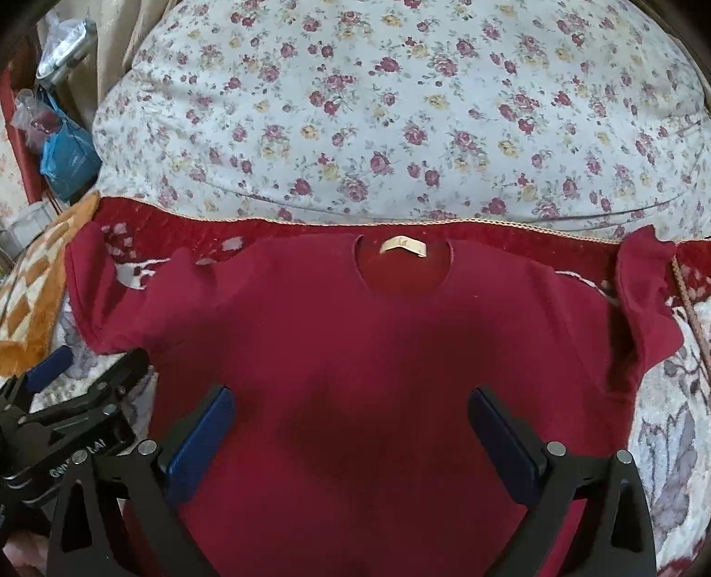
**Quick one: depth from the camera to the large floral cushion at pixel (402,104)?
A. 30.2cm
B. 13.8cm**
A

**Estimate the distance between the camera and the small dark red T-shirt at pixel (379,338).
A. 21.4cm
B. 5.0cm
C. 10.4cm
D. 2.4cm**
A

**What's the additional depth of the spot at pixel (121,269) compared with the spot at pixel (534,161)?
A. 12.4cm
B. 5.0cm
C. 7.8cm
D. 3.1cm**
B

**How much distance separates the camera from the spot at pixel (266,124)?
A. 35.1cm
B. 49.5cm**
A

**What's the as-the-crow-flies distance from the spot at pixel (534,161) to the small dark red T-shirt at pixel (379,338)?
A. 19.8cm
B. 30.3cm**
B

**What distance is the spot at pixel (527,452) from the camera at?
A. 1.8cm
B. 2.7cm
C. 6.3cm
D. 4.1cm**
C

